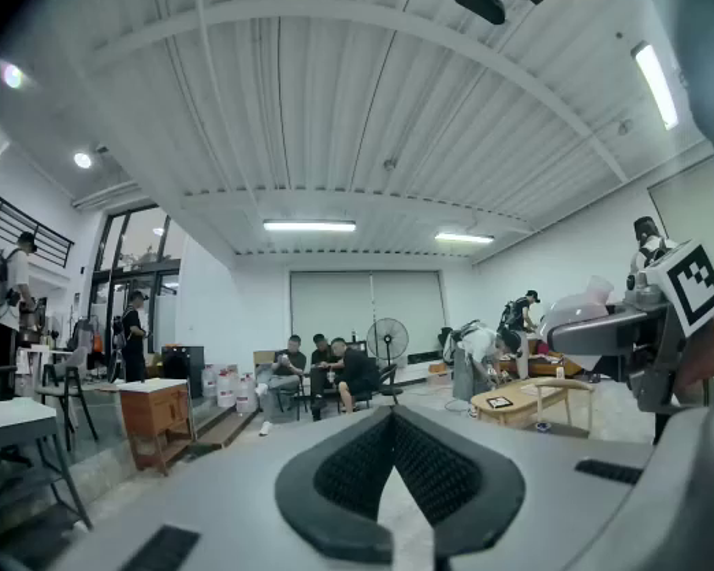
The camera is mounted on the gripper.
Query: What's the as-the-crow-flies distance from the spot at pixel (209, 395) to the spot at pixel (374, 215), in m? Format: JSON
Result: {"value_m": 3.86}
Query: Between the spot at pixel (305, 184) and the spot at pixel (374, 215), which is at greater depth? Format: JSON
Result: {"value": "spot at pixel (374, 215)"}
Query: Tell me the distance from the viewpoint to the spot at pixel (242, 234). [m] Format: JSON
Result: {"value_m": 3.25}
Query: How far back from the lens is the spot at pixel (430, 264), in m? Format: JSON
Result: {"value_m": 4.54}
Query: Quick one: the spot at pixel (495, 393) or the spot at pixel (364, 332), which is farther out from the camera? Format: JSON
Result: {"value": "spot at pixel (364, 332)"}
